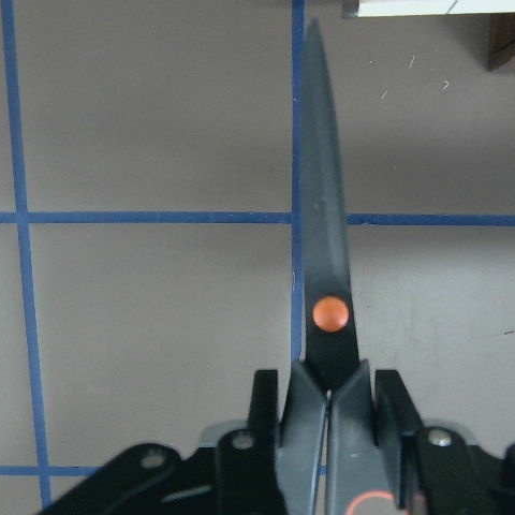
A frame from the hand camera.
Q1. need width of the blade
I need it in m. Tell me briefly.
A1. My estimate is 0.012 meters.

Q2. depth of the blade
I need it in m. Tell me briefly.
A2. About 0.138 meters from the camera.

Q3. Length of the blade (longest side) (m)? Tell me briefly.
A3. I'd put the blade at 0.102 meters.

